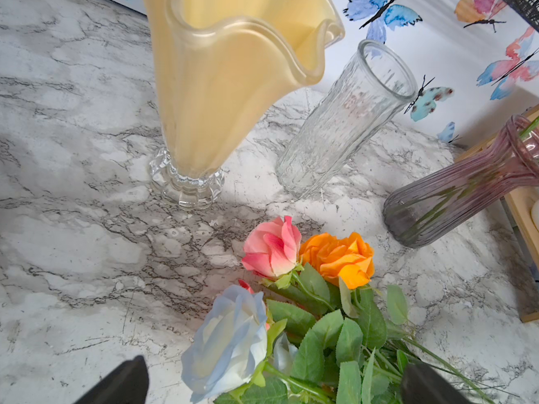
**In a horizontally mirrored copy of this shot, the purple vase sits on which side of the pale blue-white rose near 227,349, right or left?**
Left.

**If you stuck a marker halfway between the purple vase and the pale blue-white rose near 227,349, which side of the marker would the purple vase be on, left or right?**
Right.

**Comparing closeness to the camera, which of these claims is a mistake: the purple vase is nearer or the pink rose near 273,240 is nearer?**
The purple vase is nearer.

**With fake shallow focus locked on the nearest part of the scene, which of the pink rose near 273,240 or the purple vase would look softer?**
The purple vase.

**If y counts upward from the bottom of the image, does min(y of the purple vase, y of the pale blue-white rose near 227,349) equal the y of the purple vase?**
No.

